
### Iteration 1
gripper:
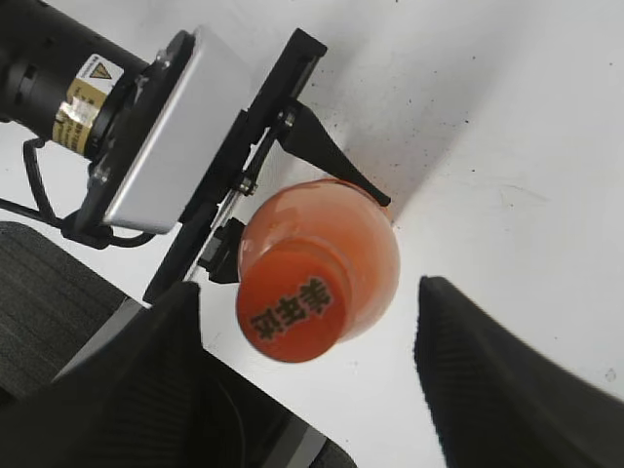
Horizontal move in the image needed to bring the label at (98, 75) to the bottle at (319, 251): right.
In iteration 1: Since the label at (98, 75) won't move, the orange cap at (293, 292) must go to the left in the image to meet it.

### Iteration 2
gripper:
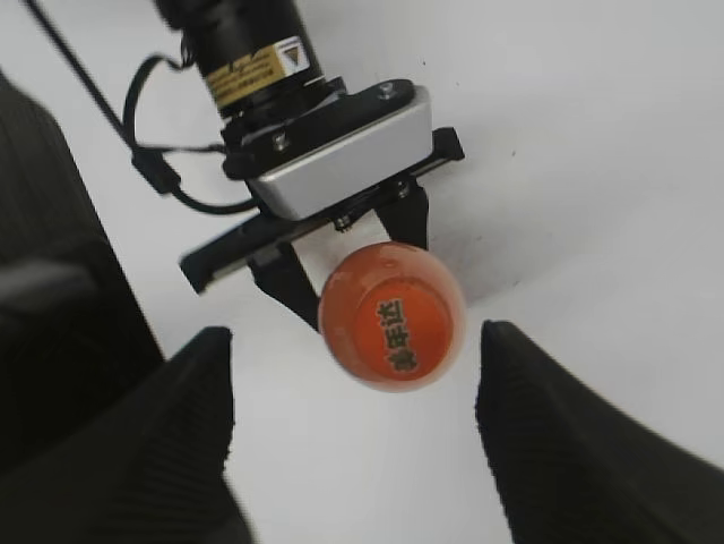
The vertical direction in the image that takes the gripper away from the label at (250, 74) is down.
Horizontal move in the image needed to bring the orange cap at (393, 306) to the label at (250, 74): left.
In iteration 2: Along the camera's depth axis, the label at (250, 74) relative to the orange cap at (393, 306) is farther.
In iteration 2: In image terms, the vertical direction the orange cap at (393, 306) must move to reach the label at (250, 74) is up.
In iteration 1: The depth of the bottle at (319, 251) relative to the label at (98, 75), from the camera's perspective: closer.
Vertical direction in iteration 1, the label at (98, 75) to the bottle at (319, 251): down.
